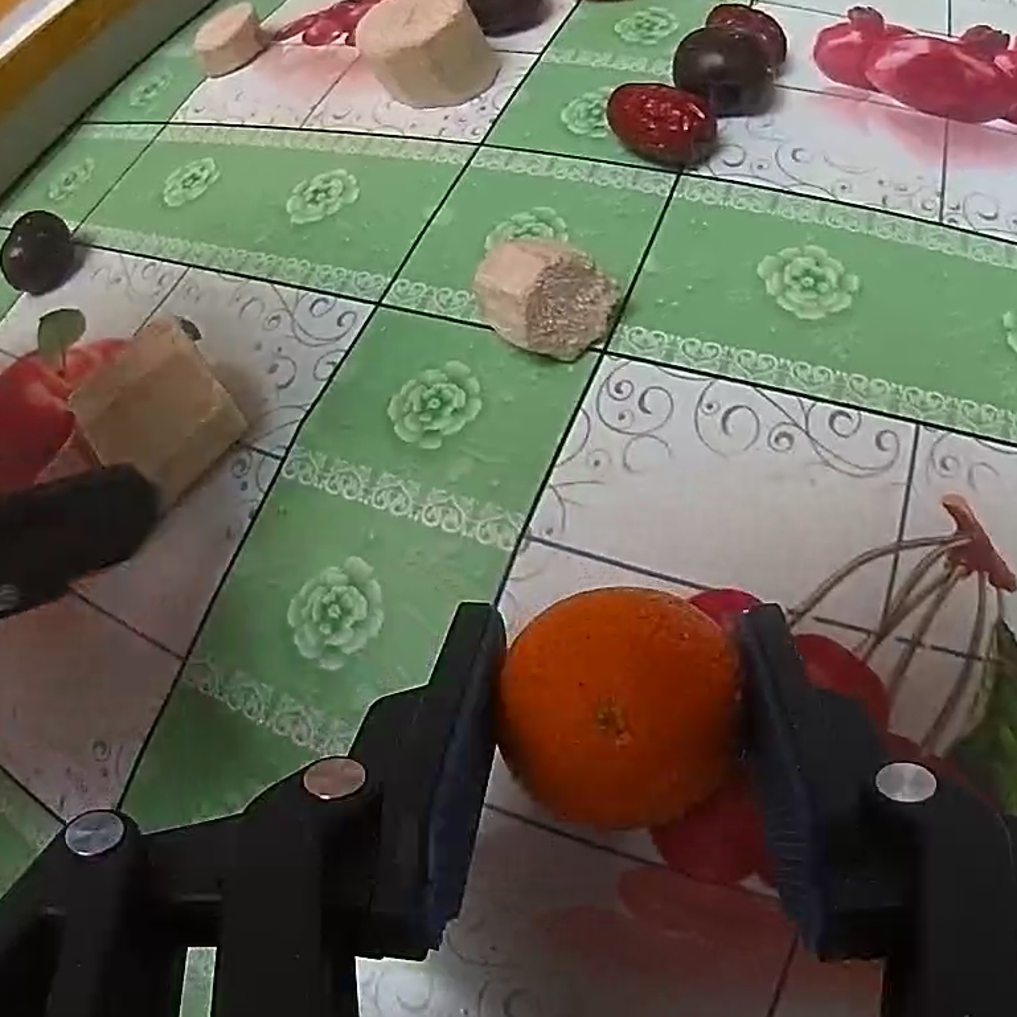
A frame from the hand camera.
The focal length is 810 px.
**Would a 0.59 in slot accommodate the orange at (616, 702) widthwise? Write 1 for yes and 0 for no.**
0

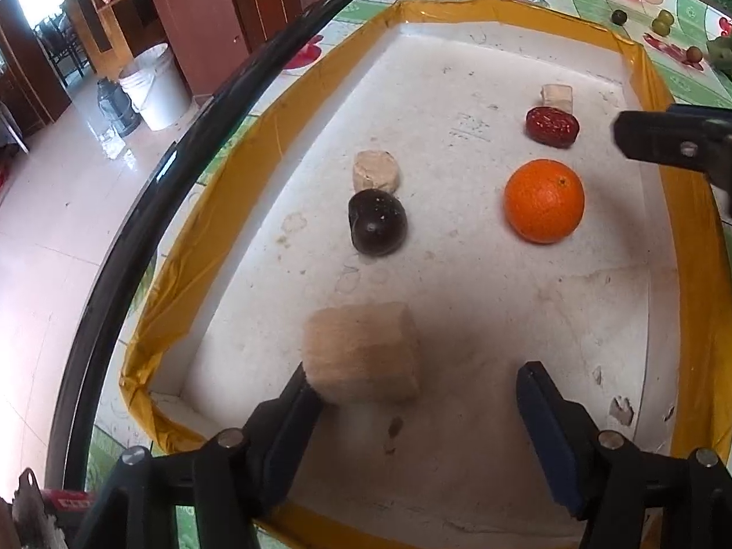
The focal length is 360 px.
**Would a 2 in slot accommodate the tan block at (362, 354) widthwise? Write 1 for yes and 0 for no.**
1

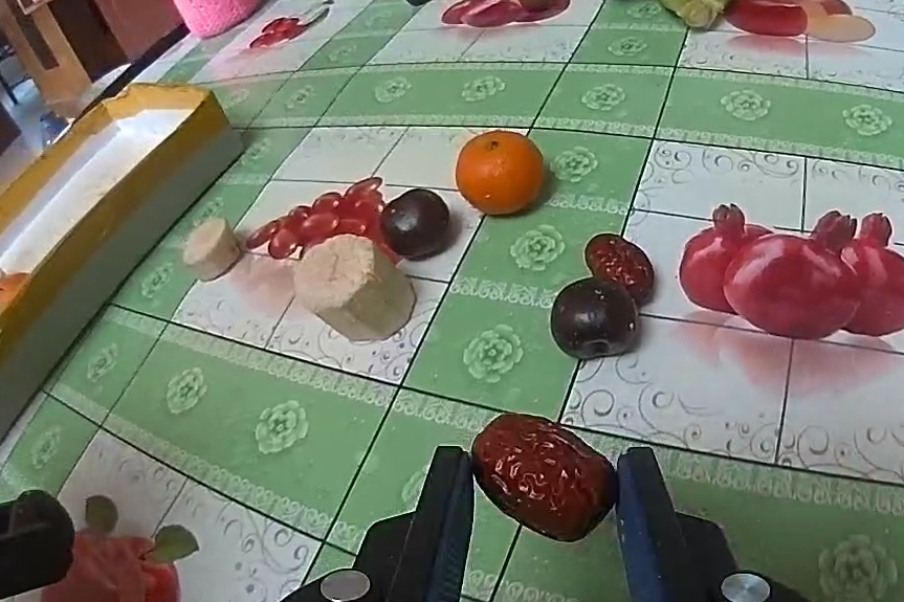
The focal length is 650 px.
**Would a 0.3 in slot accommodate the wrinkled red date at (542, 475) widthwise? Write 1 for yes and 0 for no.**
0

